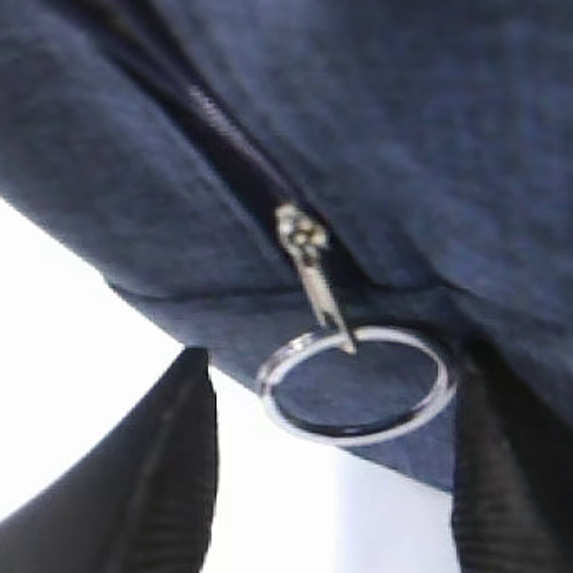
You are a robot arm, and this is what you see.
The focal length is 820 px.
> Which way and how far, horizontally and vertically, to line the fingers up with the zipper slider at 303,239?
left 0.1 inches, up 1.1 inches
